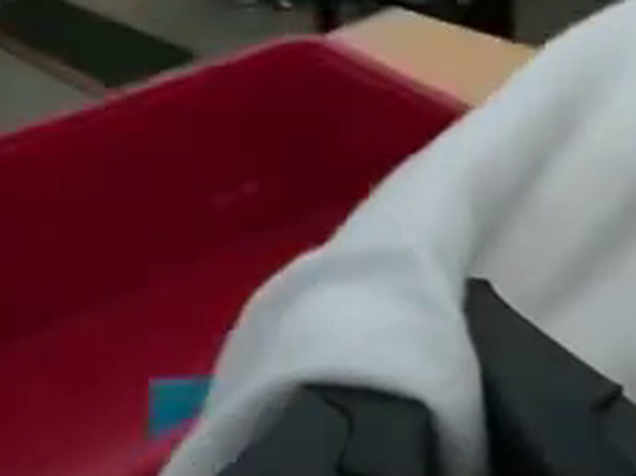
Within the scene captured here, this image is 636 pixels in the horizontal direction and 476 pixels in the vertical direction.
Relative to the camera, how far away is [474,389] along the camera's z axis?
0.084m

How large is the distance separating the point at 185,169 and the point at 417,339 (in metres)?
0.810

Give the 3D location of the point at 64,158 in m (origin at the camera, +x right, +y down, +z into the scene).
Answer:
(-0.227, -0.073, 0.816)

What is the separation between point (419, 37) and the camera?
5.036 feet

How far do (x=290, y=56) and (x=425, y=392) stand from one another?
0.838 m

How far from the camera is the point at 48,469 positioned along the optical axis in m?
0.741

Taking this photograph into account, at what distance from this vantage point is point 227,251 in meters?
0.942

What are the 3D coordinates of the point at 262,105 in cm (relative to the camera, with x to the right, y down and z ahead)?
(-5.5, -13.4, 90.2)

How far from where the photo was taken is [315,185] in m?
0.956

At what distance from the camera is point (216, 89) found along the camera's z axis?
86.6 cm

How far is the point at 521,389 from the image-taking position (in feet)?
0.253

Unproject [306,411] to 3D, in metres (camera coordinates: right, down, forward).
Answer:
(-0.001, 0.014, 0.074)

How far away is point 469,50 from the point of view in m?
1.455

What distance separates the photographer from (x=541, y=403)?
0.074m
